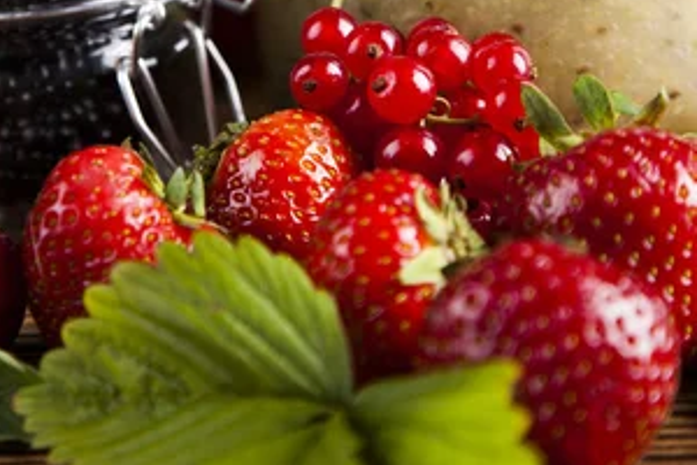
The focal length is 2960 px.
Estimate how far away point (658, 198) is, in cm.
49.4
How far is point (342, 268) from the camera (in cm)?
48.8
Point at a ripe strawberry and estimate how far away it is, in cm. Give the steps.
Position in the image: (565, 354)
Endpoints: (475, 261), (649, 440)
Size in pixels = √((649 - 475)² + (440 - 261)²) = 250 px
Physical size ≈ 3.9 cm
Distance from the camera = focal length × physical size / size in pixels = 2960 × 3.9 / 250 = 46.2 cm
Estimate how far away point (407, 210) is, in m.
0.490
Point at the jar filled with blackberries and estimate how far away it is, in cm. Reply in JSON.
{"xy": [31, 19], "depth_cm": 57.0}
